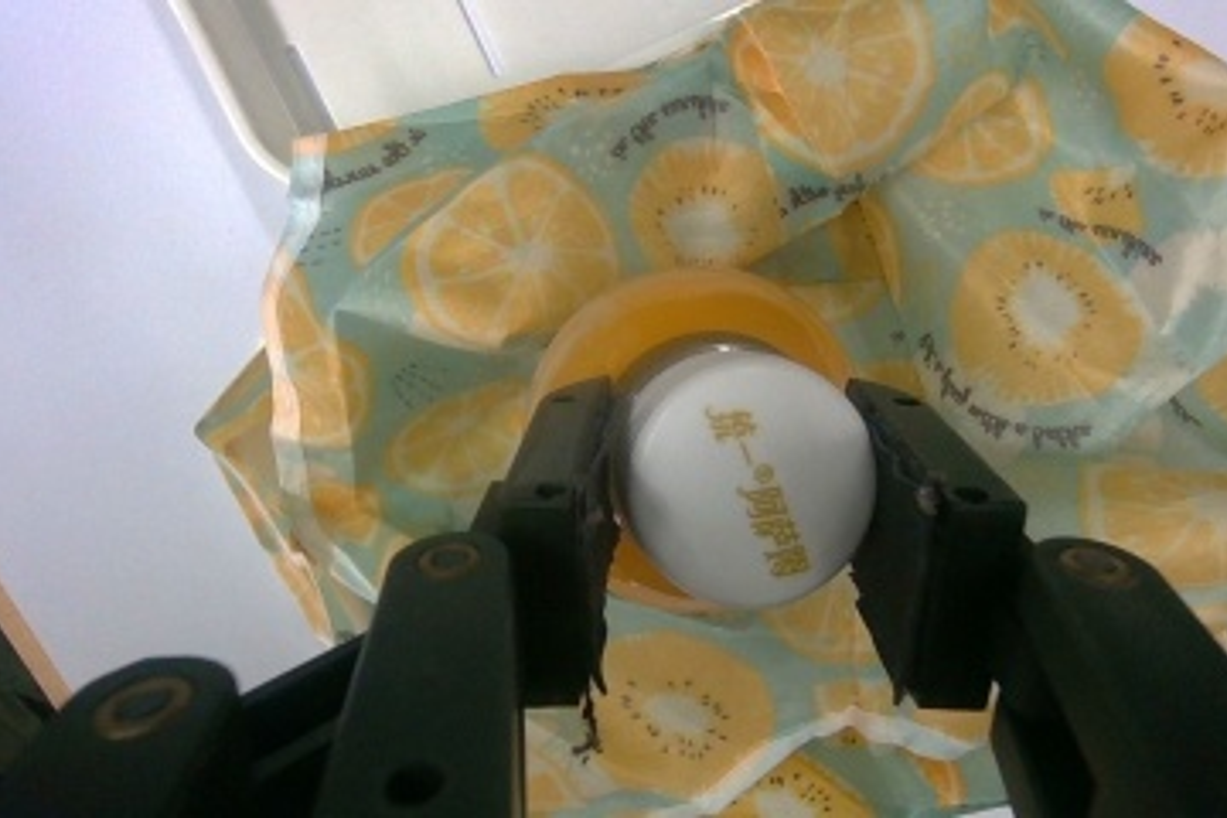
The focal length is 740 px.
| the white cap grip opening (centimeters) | 3 |
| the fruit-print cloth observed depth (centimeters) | 20 |
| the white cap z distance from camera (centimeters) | 9 |
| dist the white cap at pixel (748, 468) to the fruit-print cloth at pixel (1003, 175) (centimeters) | 16 |
